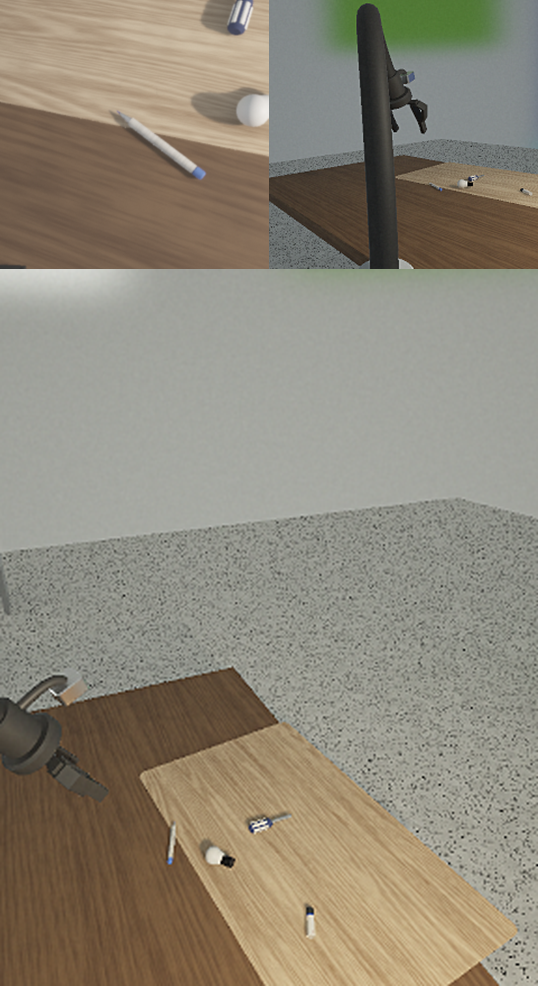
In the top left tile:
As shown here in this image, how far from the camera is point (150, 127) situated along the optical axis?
1.138ft

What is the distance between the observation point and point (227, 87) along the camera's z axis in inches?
14.23

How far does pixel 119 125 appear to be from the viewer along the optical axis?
34.7cm

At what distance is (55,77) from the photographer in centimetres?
36.2

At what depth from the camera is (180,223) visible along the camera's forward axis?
1.048 ft

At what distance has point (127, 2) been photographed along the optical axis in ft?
1.286

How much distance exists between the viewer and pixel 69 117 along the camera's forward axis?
0.349 meters

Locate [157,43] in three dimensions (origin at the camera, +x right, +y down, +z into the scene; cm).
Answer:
(2.2, -8.7, 37.6)

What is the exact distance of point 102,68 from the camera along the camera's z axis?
36.6 centimetres

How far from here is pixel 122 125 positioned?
34.7 cm
